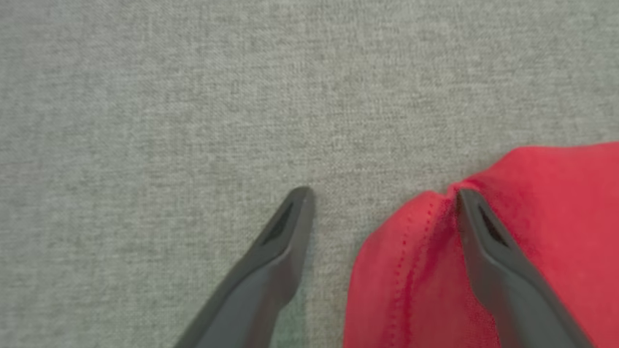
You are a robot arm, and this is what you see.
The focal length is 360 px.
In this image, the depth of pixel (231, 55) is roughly 4.7 in.
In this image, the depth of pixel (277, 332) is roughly 3.7 in.
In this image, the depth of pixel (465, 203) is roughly 3.5 in.
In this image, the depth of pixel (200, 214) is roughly 4.2 in.
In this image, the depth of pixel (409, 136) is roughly 4.1 in.
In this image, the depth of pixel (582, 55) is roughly 4.1 in.
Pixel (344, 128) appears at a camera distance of 4.2 in.
